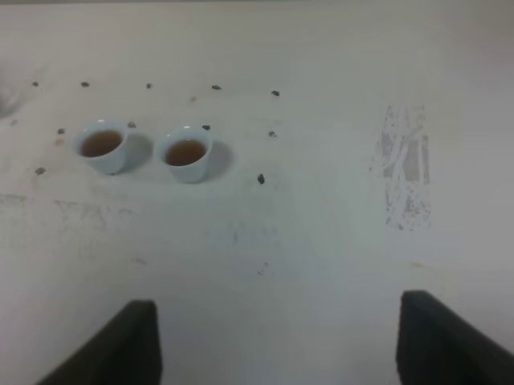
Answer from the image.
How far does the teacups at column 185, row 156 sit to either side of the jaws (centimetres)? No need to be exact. left: 6cm
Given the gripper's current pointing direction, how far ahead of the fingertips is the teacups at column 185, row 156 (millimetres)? about 365mm
